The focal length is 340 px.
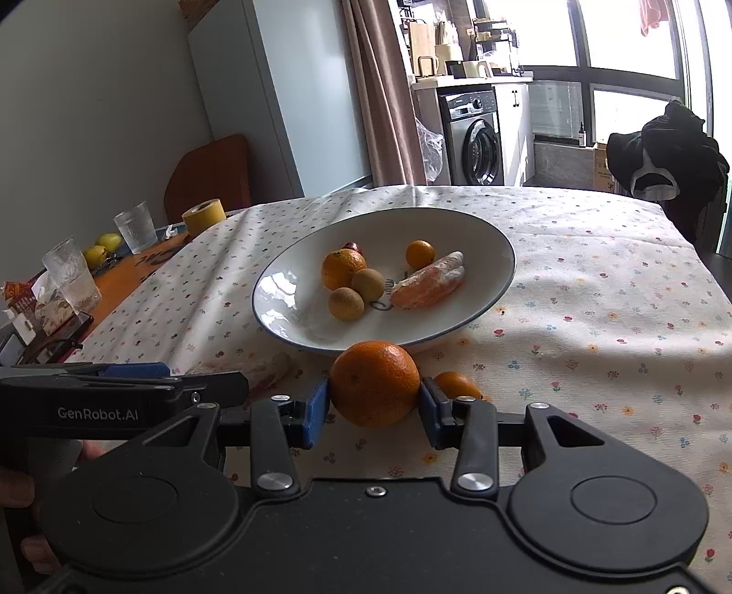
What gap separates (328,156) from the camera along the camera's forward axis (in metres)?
1.074

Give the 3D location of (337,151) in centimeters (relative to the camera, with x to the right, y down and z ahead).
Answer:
(-13.5, -51.8, 109.7)

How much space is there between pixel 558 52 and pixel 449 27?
0.858 meters

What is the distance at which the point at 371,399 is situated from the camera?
0.418ft

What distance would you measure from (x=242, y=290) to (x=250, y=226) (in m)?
0.191

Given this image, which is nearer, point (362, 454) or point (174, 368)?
point (362, 454)

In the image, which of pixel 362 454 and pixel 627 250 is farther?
pixel 627 250

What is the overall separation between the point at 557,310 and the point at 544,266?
0.064 metres

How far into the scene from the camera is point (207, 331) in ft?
0.957

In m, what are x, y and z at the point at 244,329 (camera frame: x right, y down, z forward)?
(-0.116, 0.025, 0.285)

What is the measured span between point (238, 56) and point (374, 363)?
118.4cm

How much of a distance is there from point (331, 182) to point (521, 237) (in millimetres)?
909

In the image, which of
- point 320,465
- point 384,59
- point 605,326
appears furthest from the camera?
point 384,59

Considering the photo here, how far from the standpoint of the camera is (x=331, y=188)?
3.674 ft

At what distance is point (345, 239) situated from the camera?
1.098 feet

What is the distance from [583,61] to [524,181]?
1.119m

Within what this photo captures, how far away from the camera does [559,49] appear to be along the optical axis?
1.762m

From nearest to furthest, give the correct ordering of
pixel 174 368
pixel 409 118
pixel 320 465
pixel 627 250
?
pixel 320 465, pixel 174 368, pixel 627 250, pixel 409 118

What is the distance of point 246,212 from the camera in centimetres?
58.6

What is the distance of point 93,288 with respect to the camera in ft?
1.388

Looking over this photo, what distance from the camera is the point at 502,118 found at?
5.963 ft

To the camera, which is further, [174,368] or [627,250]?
[627,250]

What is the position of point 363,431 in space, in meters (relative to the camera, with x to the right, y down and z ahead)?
(-0.007, 0.073, 0.182)
